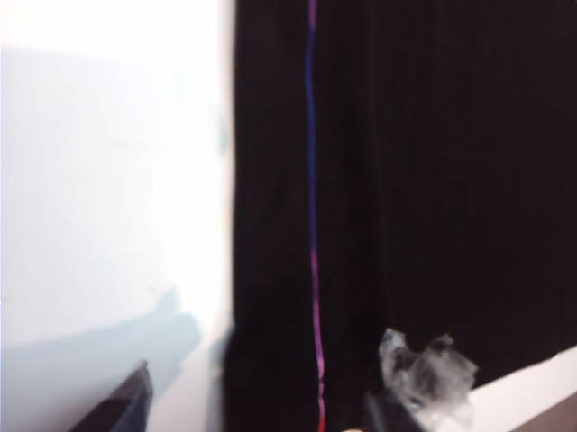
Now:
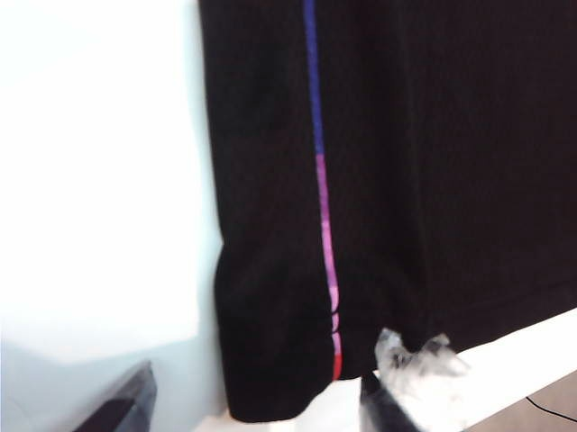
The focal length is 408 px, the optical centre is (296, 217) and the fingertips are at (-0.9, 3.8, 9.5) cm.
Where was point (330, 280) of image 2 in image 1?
[317, 352]
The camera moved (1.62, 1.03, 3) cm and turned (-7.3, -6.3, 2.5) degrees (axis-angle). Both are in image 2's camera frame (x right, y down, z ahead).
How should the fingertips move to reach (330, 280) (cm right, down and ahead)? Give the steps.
Match in image 1: (317, 352)
Lens distortion: small
Corrected for the turn = (317, 352) rotated by (7.3, 6.3, -2.5) degrees = (366, 296)
Parallax in x = 366 − 330 = 36 px
Pixels from centre = 366 − 296 = 70 px
Depth = (focal length × move right − pixels from centre × move ahead) ÷ parallax = (408 × 1.62 − 70 × 3) ÷ 36 = (660.96 − 210) ÷ 36 = 450.96 ÷ 36 = 12.5 cm
Right of the camera = (x − centre x) × depth ÷ focal length = (330 − 296) × 12.5 ÷ 408 = 1.0 cm
Down from the camera = (y − centre y) × depth ÷ focal length = (280 − 217) × 12.5 ÷ 408 = 1.9 cm
Offset = (right, down, depth) − fingertips = (1.0, 1.9, 12.5) − (-0.9, 3.8, 9.5) = (1.9, -1.9, 3.0) cm
Would the fingertips close on that exact spot? no
